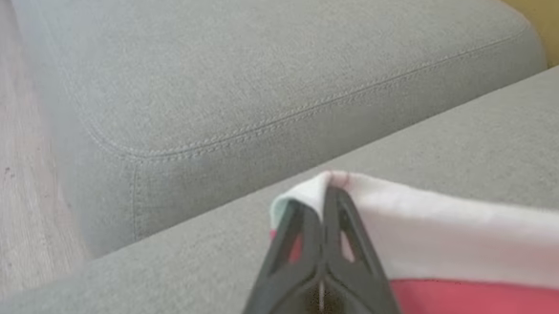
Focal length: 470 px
Who's closer to the camera, the surface at (69, 65) or the surface at (302, 81)? -> the surface at (302, 81)
What's the as-the-crow-flies distance from the surface at (484, 153) to the surface at (391, 44)? -> 235 mm
Kindly provide the distance between the surface at (302, 81) and the surface at (127, 32). -> 223 mm
need distance the surface at (69, 65) to the surface at (319, 9) -> 288 mm
